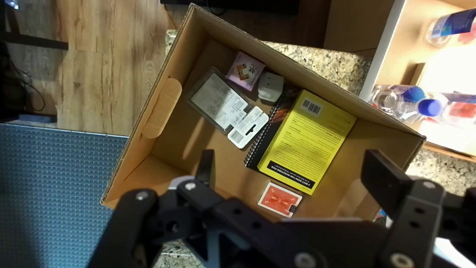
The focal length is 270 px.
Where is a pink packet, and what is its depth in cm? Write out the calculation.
Pixel: (245, 70)
Opposite edges: (232, 64), (258, 78)
Size in pixels = sqrt((258 - 232)**2 + (78 - 64)**2) = 30 px
Actual size ~ 6.0 cm
Depth = focal length * actual size / size in pixels = 270 * 6.0 / 30 = 54.0 cm
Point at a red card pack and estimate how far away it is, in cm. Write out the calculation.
Pixel: (280, 199)
Opposite edges: (262, 192), (296, 208)
Size in pixels = sqrt((296 - 262)**2 + (208 - 192)**2) = 38 px
Actual size ~ 9.3 cm
Depth = focal length * actual size / size in pixels = 270 * 9.3 / 38 = 66.1 cm
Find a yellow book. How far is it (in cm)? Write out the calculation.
Pixel: (306, 141)
Opposite edges: (279, 127), (332, 159)
Size in pixels = sqrt((332 - 279)**2 + (159 - 127)**2) = 62 px
Actual size ~ 14.5 cm
Depth = focal length * actual size / size in pixels = 270 * 14.5 / 62 = 63.1 cm
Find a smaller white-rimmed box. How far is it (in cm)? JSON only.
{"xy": [383, 50], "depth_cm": 60.1}
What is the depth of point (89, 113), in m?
1.514
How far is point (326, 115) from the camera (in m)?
0.608
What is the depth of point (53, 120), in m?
1.499
